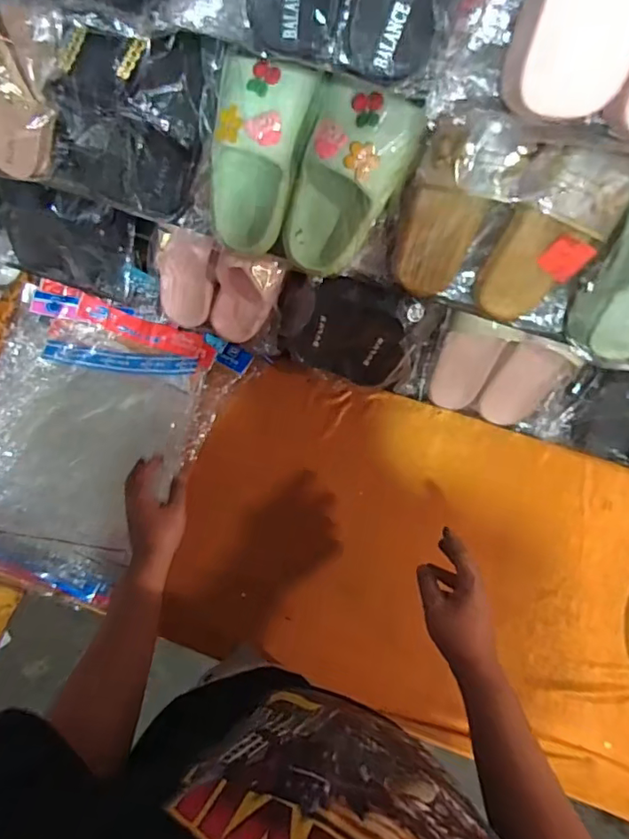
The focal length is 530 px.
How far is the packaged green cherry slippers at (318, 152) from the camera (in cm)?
55.3
